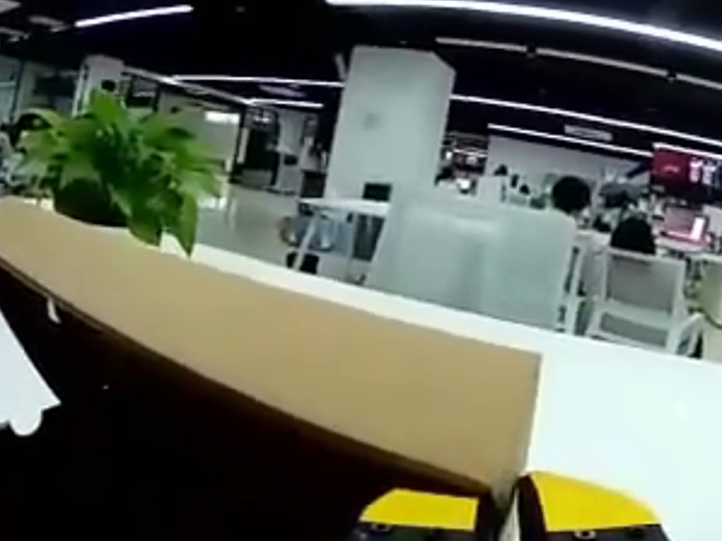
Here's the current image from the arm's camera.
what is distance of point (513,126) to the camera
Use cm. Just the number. 434.4
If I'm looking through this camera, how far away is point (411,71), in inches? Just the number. 181.7
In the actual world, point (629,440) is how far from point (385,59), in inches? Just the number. 186.3
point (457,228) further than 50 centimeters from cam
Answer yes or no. Yes
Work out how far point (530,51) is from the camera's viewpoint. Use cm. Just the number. 425.1
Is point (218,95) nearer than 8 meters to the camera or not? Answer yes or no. Yes
